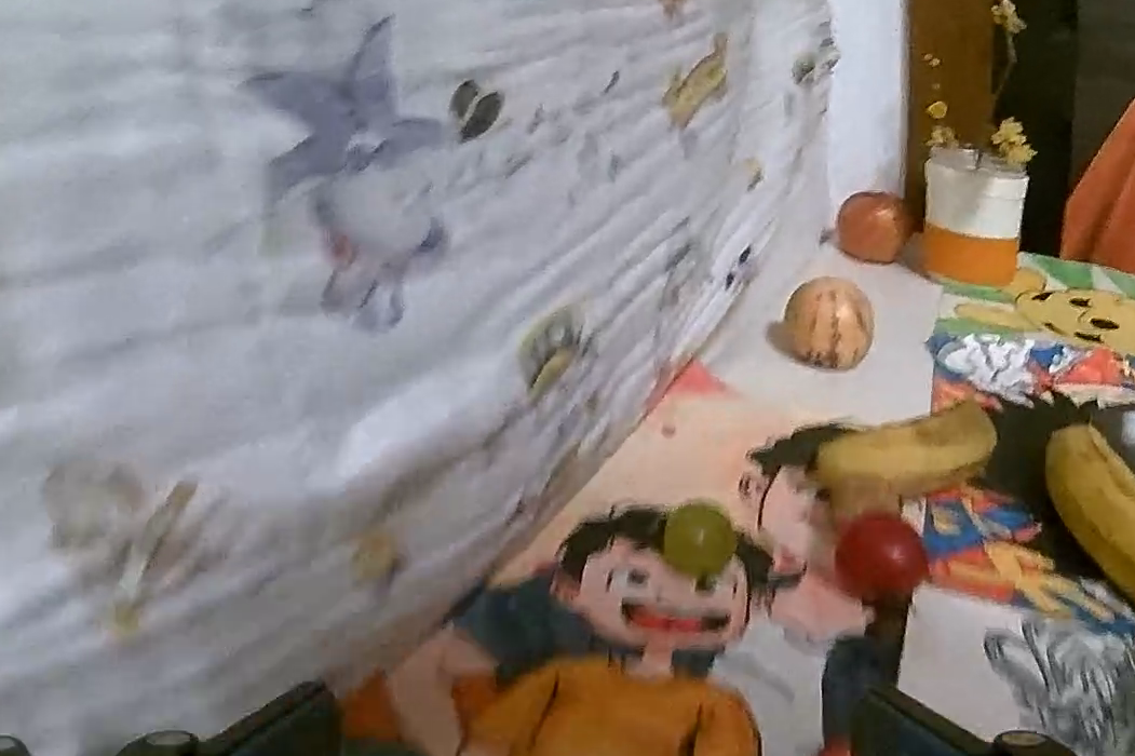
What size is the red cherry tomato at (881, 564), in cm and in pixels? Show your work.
Actual size ≈ 2.9 cm
Edge pixels: (881, 514), (881, 602)
Size in pixels = 602 − 514 = 88 px
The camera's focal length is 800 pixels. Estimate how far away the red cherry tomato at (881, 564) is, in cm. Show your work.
Depth = focal length × actual size ÷ size in pixels = 800 × 2.9 ÷ 88 = 26.4 cm
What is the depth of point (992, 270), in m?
0.554
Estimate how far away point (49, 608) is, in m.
0.112
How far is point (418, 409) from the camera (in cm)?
18.1
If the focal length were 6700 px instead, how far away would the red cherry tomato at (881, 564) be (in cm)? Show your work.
Depth = focal length × actual size ÷ size in pixels = 6700 × 2.9 ÷ 88 = 220.8 cm
